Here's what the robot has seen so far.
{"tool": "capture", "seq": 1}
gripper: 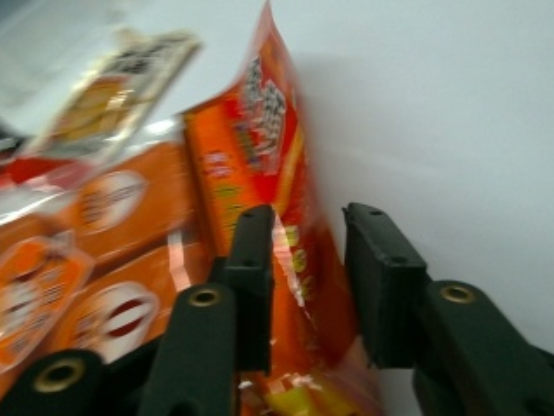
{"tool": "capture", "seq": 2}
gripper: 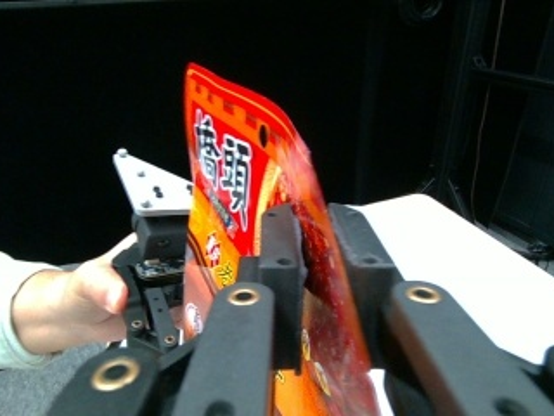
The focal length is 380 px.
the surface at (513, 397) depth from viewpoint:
0.047 metres.
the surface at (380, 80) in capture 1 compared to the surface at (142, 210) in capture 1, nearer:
The surface at (142, 210) in capture 1.
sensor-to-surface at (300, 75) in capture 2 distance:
1.306 metres.
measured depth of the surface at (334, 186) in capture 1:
0.160 metres.
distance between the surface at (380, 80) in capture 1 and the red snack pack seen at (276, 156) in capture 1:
0.084 metres.
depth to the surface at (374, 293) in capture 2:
0.077 metres.
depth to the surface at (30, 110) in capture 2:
1.070 metres.
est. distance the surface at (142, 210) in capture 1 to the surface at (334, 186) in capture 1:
0.083 metres.
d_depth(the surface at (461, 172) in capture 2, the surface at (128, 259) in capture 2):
1.328 metres.
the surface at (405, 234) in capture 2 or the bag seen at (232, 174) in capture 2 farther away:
The surface at (405, 234) in capture 2.
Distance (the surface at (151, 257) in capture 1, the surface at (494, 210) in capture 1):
0.126 metres.
